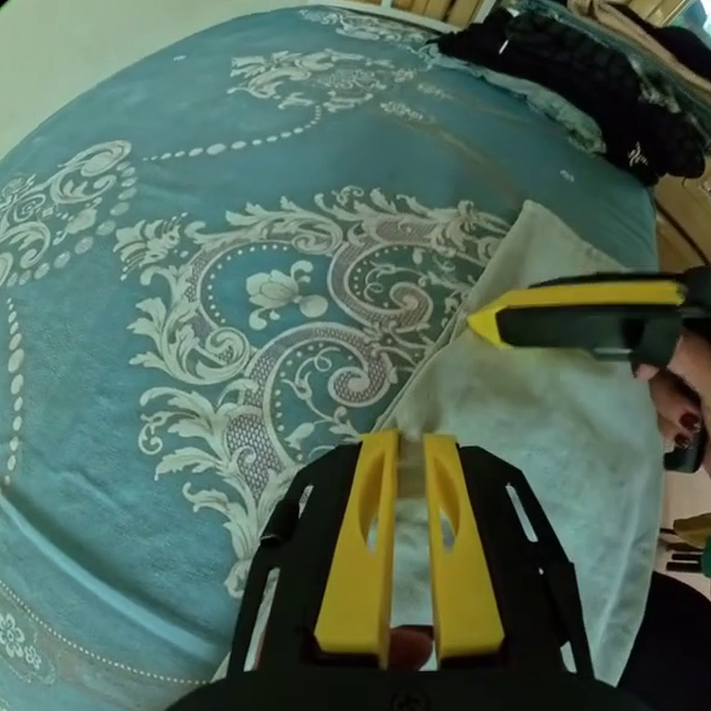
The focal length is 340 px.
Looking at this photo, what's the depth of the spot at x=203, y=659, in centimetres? 16.4 centimetres.
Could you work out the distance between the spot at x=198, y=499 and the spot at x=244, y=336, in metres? 0.129 metres.
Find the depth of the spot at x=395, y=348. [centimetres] 28.2 centimetres.
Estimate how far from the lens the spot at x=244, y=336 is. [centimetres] 27.4 centimetres.
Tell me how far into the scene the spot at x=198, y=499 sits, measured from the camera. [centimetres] 21.6 centimetres.
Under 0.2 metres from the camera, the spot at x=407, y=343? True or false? False.
